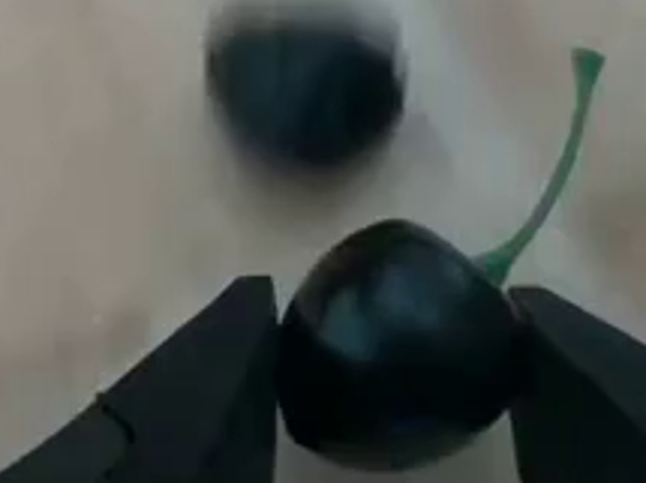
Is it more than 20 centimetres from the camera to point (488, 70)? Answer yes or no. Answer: No.
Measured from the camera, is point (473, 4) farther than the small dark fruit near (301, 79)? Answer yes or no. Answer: Yes.
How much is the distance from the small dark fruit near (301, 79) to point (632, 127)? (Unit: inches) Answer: Estimated: 2.0 inches.
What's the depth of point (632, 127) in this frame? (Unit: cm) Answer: It's 13.9 centimetres away.
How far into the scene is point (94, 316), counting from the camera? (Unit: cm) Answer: Its depth is about 12.1 centimetres.
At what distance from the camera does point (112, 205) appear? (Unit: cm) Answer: I'd say 12.6 centimetres.
